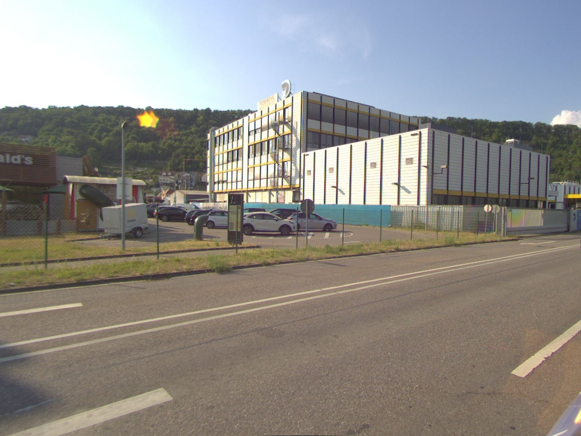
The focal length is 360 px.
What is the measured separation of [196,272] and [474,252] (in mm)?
10776

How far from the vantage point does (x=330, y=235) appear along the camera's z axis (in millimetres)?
23929

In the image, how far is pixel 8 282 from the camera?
714 centimetres

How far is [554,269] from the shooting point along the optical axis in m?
9.68

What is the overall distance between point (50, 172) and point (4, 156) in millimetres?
3055

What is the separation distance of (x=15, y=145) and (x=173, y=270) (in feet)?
87.6

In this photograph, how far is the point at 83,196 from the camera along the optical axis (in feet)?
74.7

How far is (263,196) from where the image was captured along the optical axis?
62807 millimetres

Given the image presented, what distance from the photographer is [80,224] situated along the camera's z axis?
22.7 m

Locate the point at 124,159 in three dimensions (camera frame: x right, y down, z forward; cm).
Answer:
(-652, -222, 1438)

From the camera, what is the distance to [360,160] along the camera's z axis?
41585 mm

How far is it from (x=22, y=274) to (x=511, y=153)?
47294mm

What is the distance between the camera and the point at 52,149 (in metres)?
29.2

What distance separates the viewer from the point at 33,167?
2788 centimetres

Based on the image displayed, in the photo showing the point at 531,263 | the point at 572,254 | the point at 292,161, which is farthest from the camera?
the point at 292,161

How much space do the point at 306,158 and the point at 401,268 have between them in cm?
4227

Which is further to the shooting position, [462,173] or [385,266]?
[462,173]

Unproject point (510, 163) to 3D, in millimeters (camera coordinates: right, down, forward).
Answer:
(26154, -6196, 41793)

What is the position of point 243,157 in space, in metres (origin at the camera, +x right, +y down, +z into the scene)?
(-8.97, -11.15, 68.82)

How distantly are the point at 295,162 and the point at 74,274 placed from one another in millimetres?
46646

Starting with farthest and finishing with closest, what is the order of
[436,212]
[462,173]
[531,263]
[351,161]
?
[351,161]
[462,173]
[436,212]
[531,263]

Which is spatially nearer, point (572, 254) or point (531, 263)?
point (531, 263)

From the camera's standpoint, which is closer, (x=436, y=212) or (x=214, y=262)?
(x=214, y=262)
